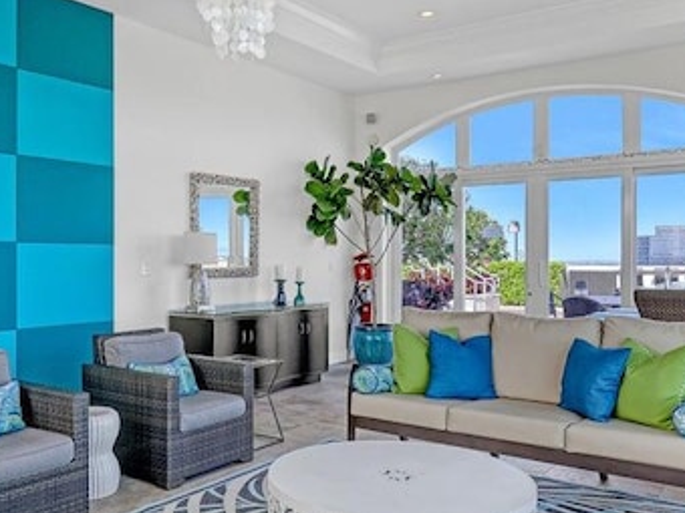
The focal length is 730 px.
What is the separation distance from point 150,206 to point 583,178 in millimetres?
4380

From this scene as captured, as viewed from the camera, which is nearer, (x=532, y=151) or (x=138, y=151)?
(x=138, y=151)

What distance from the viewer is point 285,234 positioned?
25.1 ft

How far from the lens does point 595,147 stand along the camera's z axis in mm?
7700

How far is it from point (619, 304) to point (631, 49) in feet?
7.93

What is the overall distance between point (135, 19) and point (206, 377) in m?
3.03

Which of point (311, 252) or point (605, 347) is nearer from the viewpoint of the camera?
point (605, 347)

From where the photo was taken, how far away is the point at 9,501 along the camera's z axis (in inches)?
118

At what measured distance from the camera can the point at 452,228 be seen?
8552 millimetres

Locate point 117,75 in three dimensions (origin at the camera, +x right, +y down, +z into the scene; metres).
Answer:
(-1.78, -1.44, 5.63)

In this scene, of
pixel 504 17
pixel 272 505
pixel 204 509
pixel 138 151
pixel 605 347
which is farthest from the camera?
pixel 504 17

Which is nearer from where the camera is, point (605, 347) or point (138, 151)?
point (605, 347)

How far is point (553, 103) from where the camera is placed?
7.87m

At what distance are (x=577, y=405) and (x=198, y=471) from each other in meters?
2.07

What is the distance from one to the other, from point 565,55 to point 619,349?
3.97m

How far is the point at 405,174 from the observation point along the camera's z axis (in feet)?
26.0

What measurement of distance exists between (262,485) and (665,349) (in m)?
2.25

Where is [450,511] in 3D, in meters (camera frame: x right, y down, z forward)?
(0.34, 0.84, 2.47)

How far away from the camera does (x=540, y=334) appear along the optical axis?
449 centimetres

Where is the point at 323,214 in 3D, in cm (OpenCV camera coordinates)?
(-22, -44, 769)

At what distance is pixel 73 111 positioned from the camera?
5253mm

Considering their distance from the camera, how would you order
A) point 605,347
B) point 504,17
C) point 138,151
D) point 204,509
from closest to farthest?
1. point 204,509
2. point 605,347
3. point 138,151
4. point 504,17

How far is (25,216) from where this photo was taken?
4879 millimetres
